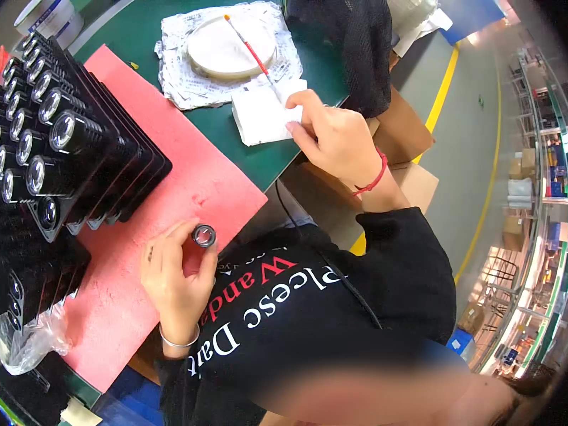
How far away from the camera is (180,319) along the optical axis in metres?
0.20

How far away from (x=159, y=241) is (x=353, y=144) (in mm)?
224

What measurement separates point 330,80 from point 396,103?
650mm

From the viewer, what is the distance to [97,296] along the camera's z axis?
206 millimetres

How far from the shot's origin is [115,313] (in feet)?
0.71

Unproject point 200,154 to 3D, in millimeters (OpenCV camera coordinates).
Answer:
(-96, -68, 234)

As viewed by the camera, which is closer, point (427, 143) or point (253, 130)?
point (253, 130)

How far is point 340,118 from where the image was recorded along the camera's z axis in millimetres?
211

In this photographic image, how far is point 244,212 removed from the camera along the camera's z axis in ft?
0.83

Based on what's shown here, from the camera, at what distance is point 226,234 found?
0.25 m

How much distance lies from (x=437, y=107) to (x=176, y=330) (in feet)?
6.74

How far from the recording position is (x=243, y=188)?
249 mm

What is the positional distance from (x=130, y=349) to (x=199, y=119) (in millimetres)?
353

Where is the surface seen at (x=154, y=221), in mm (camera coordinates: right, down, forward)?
(-154, 11, 228)

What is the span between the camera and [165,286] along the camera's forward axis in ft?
0.57

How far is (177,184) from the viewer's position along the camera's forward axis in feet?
0.76

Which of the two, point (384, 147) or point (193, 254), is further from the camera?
point (384, 147)

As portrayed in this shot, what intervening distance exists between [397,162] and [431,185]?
19.6 cm

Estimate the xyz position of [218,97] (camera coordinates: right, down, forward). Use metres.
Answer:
(-0.081, -0.146, 0.239)

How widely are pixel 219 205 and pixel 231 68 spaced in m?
0.18
